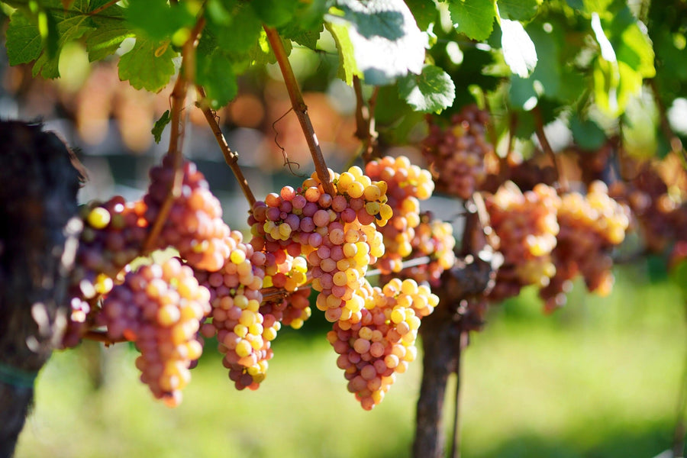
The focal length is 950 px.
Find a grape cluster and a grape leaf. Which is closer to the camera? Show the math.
Grape cluster: at (327, 235), depth ≈ 78.3 cm
Grape leaf: at (620, 59), depth ≈ 101.1 cm
Depths: 78.3 < 101.1
Answer: grape cluster
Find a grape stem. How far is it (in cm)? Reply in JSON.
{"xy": [178, 131], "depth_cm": 69.5}
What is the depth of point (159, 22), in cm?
66.3
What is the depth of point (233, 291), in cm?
74.6
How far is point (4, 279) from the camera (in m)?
0.646
